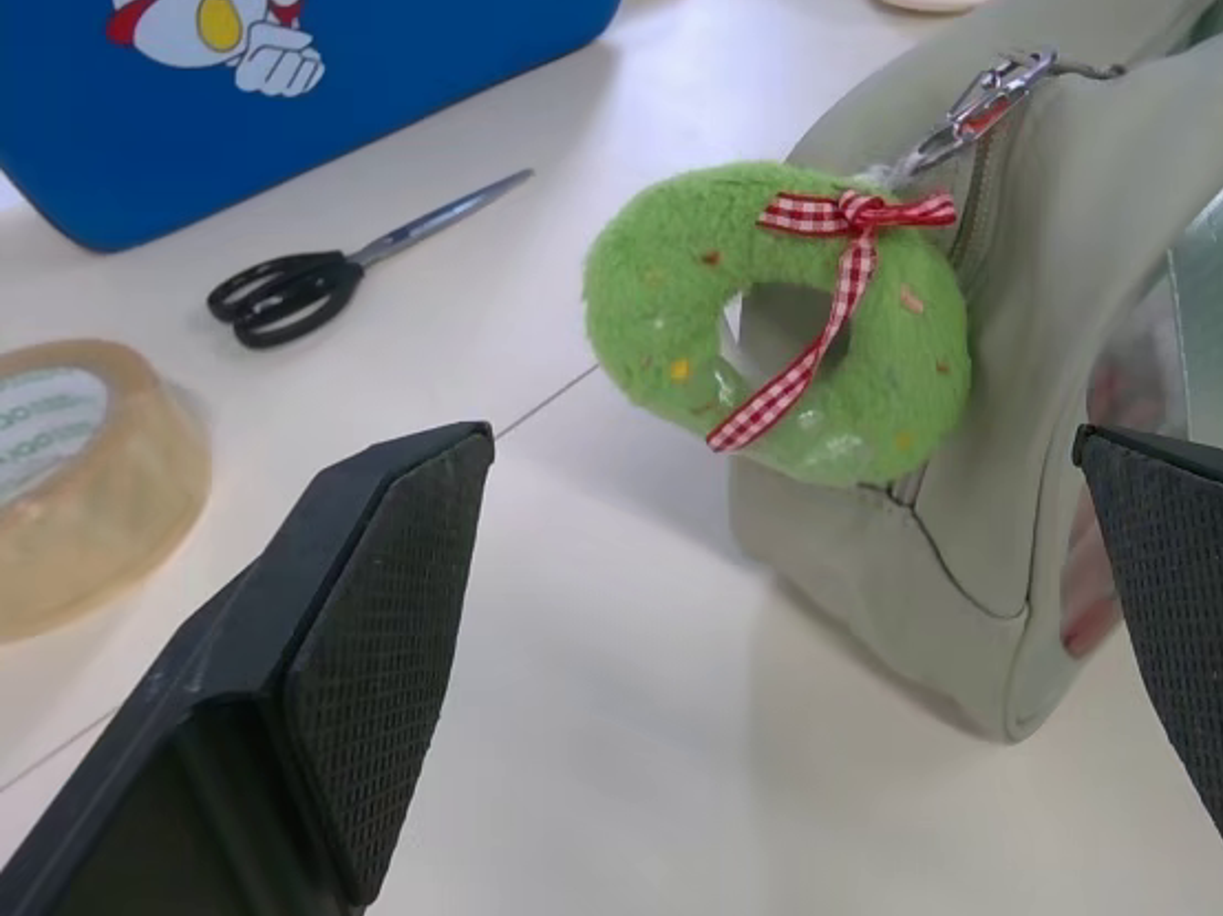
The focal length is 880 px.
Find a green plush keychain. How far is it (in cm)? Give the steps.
Pixel: (718, 232)
Edges: (586, 283), (968, 355)
Size in pixels = √((968 − 586)² + (355 − 283)²) = 389 px
Actual size ≈ 7.2 cm
Distance = focal length × actual size ÷ size in pixels = 880 × 7.2 ÷ 389 = 16.3 cm
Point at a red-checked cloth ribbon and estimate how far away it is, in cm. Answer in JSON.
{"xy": [855, 212], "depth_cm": 14.9}
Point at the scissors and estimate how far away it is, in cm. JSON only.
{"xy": [277, 301], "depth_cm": 38.5}
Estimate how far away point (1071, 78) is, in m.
0.156
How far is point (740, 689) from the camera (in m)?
0.239
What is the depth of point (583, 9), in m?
0.547
